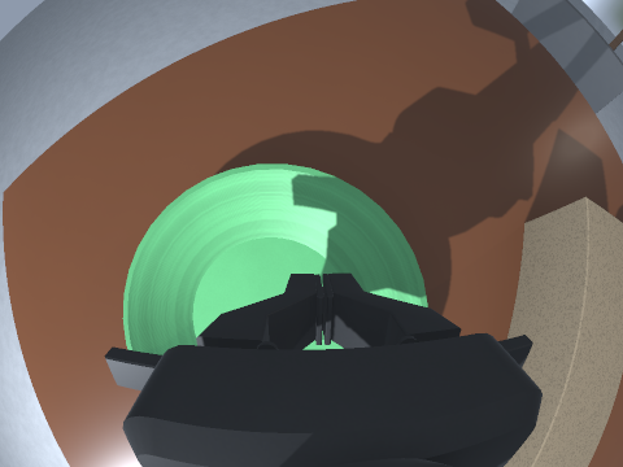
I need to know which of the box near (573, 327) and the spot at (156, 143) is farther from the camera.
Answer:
spot at (156, 143)
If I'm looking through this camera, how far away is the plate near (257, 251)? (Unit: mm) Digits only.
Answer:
140
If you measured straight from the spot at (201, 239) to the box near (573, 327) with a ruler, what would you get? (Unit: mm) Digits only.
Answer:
185
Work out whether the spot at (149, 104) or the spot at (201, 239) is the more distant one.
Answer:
spot at (149, 104)
